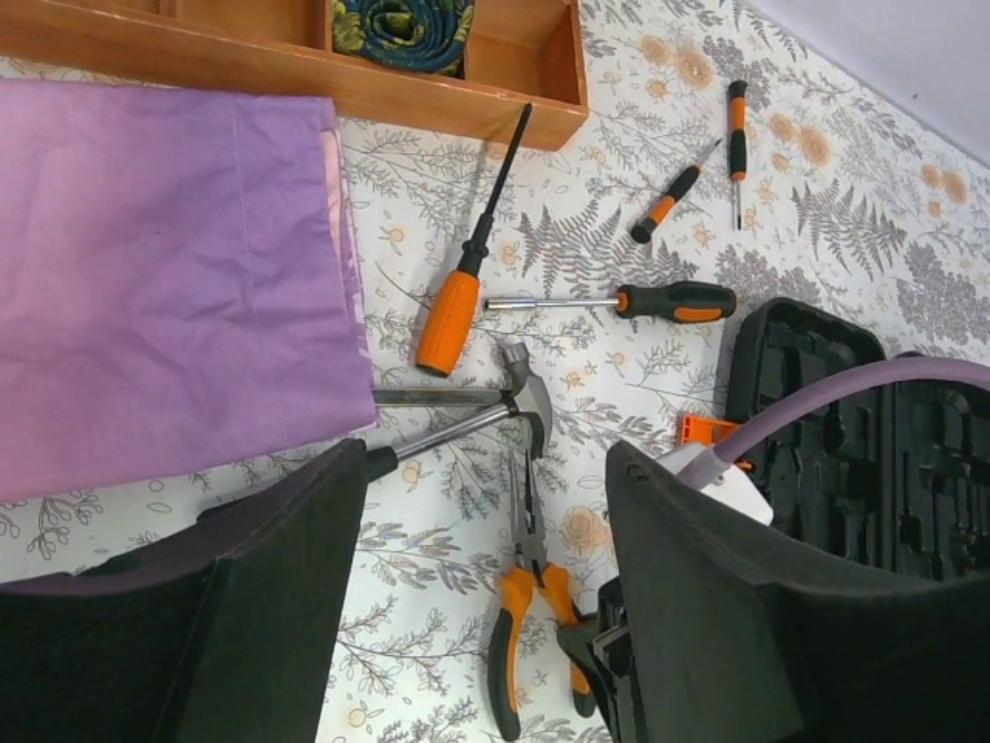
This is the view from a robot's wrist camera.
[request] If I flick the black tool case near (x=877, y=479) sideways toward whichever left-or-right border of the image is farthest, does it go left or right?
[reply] Left.
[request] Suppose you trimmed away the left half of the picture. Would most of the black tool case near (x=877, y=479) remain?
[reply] Yes.
